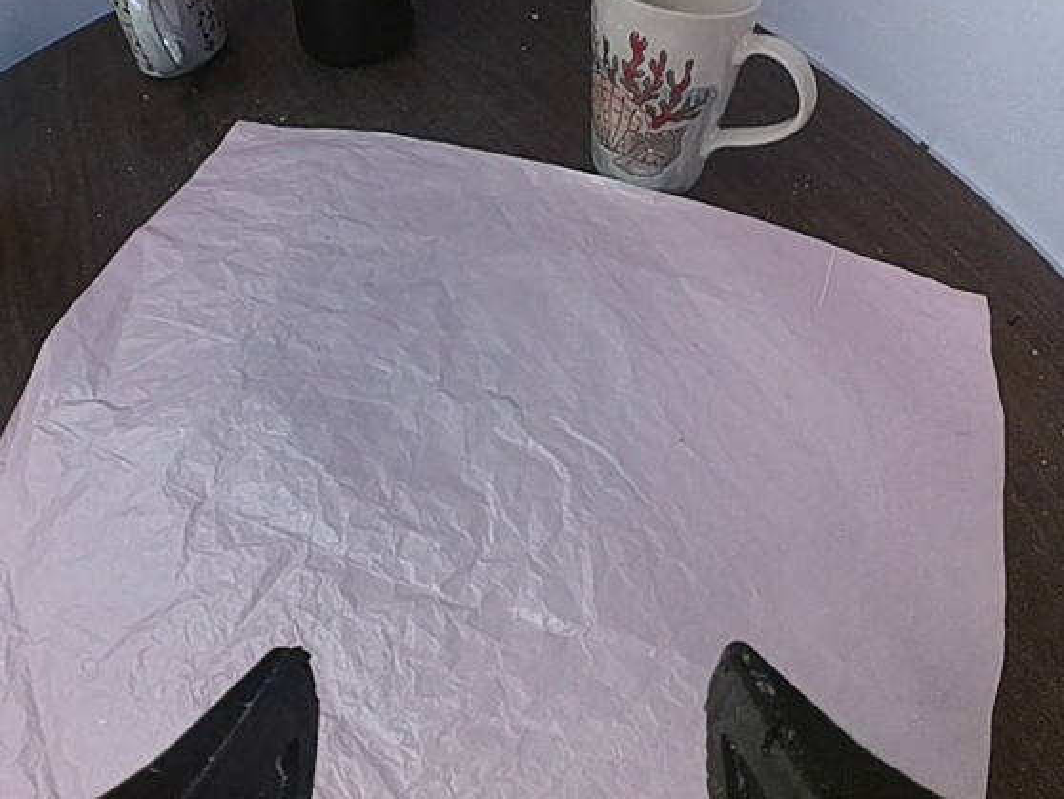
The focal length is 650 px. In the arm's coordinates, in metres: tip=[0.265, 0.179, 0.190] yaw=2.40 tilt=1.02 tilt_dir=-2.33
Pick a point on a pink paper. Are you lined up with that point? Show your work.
Pink paper: pixel (508, 435)
Where the gripper would land, going straight down: (502, 711)
Error right in the image ≈ 0.005 m
Error up in the image ≈ 0.129 m
Image right, in the arm's axes = (cos(yaw), sin(yaw)) = (cos(2.40), sin(2.40)) = (-0.737, 0.675)
Image up, in the arm's axes = (-sin(yaw), cos(yaw)) = (-0.675, -0.737)
Move = error right × image right + error up × image up = 0.005 × (-0.737, 0.675) + 0.129 × (-0.675, -0.737) = (-0.091, -0.092) m
Goal = tip + move = (0.265, 0.179) + (-0.091, -0.092) = (0.174, 0.087) m
Length of the move = √((-0.091)² + (-0.092)²) = 0.129 m
Lined up (within 0.02 m)? 0.129 ≥ 0.02, so no
